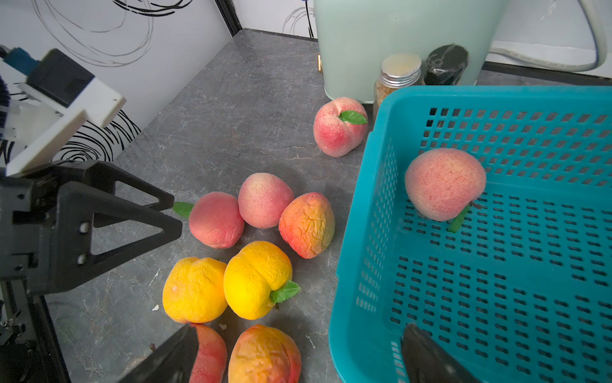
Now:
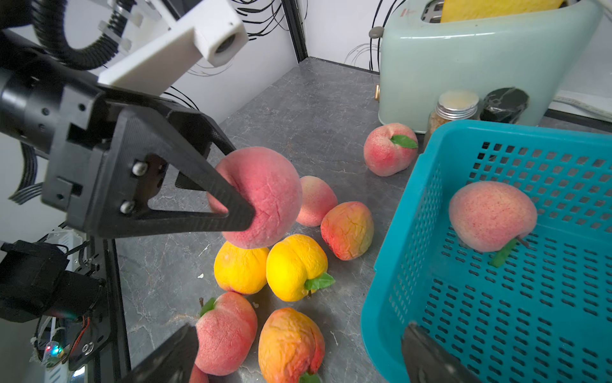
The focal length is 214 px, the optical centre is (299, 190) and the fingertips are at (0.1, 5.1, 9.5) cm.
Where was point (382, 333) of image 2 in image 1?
[353, 344]
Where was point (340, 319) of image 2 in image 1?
[314, 320]
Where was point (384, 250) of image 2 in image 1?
[344, 252]
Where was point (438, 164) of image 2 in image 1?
[389, 139]
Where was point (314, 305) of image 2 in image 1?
[285, 312]
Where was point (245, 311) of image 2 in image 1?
[208, 343]
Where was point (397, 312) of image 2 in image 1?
[367, 306]
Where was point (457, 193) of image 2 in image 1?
[411, 166]
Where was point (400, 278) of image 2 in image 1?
[365, 273]
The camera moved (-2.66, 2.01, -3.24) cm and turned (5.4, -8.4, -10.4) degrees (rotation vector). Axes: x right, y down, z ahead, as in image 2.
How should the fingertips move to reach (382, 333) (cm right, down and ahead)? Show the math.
Match in image 1: (353, 344)
Lens distortion: small
Without the rotation = (353, 344) rotated by (-5.4, 8.4, 10.4) degrees = (359, 396)
Disparity in y = 396 - 333 = 63 px
Pixels from centre = 396 - 190 = 206 px
Depth = (focal length × move down - pixels from centre × move ahead) / disparity = (214 × 2.01 - 206 × (-3.24)) / 63 = (430.14 - (-667.44)) / 63 = 1097.58 / 63 = 17.4 cm
Right of the camera ≈ 6.8 cm
Down from the camera ≈ 10.8 cm
Offset = (right, down, depth) - fingertips = (6.8, 10.8, 17.4) - (0.1, 5.1, 9.5) = (6.7, 5.7, 7.9) cm
Would the fingertips close on that exact spot? no
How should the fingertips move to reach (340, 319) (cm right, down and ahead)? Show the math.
Match in image 1: (314, 320)
Lens distortion: small
Without the rotation = (314, 320) rotated by (-5.4, 8.4, 10.4) degrees = (320, 355)
Disparity in y = 355 - 319 = 36 px
Pixels from centre = 355 - 190 = 165 px
Depth = (focal length × move down - pixels from centre × move ahead) / disparity = (214 × 2.01 - 165 × (-3.24)) / 36 = (430.14 - (-534.6)) / 36 = 964.74 / 36 = 26.8 cm
Right of the camera ≈ 5.1 cm
Down from the camera ≈ 15.1 cm
Offset = (right, down, depth) - fingertips = (5.1, 15.1, 26.8) - (0.1, 5.1, 9.5) = (5.0, 10.0, 17.3) cm
Would the fingertips close on that exact spot? no
